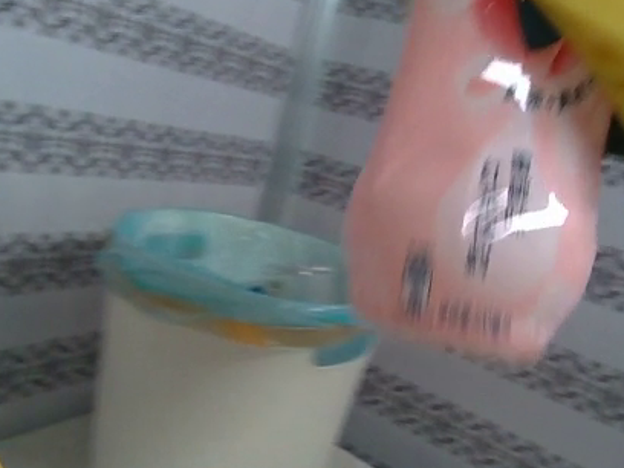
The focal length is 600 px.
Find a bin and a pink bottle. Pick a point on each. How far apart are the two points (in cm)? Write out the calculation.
Bin: at (236, 347), depth ~ 44.6 cm
Pink bottle: at (471, 224), depth ~ 14.6 cm
Gap across the image ~ 11.3 cm
Depth gap = 44.6 - 14.6 = 30.0 cm
Straight-line distance = sqrt(gap across the image**2 + depth gap**2) = sqrt(11.3**2 + 30.0**2) = 32.1 cm
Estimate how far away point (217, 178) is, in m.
0.84
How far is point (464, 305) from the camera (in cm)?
14.9
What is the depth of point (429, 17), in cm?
15.6
